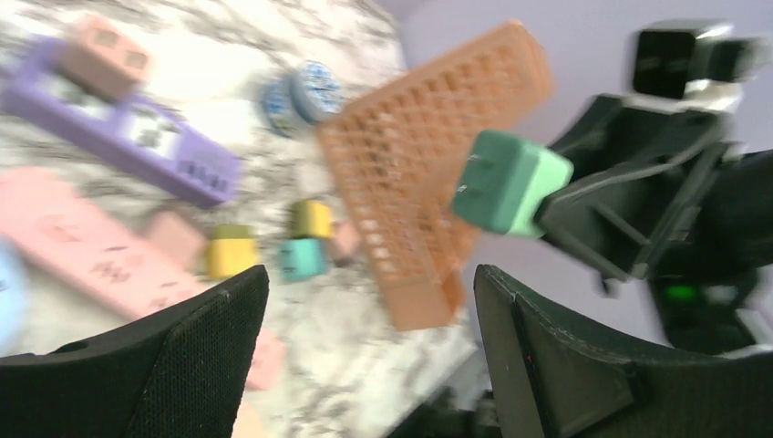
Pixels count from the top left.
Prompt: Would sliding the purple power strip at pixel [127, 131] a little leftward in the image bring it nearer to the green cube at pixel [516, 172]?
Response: no

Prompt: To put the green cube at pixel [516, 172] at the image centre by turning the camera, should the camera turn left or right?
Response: right

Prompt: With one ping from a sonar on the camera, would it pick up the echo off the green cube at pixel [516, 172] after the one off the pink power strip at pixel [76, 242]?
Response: no

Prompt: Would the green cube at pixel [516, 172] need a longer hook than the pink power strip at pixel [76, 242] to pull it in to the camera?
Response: no

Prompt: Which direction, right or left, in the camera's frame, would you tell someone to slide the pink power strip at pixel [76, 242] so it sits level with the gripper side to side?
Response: right

